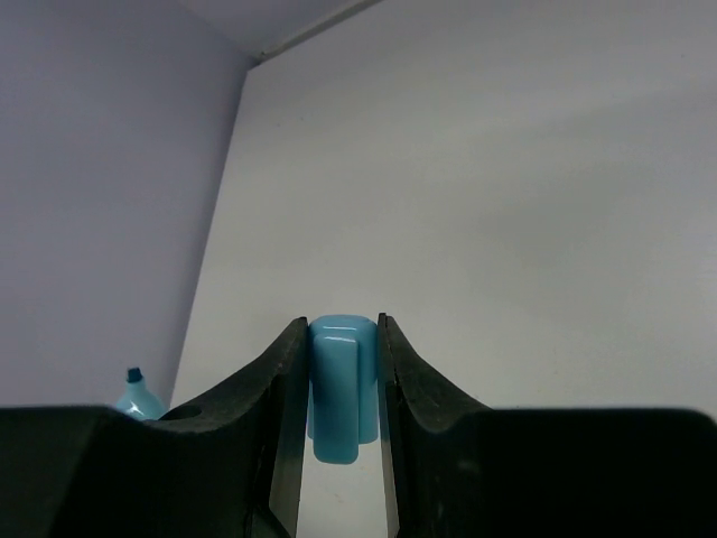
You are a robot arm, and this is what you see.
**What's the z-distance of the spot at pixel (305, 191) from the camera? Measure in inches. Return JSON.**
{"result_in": 21.9}

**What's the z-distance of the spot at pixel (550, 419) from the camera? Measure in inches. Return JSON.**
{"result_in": 1.3}

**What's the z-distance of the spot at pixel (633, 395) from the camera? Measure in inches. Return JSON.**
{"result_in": 10.9}

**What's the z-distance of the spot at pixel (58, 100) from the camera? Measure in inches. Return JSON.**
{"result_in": 22.6}

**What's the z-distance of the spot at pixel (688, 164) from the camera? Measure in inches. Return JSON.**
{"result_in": 11.3}

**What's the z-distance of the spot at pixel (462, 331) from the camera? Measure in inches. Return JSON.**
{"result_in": 14.4}

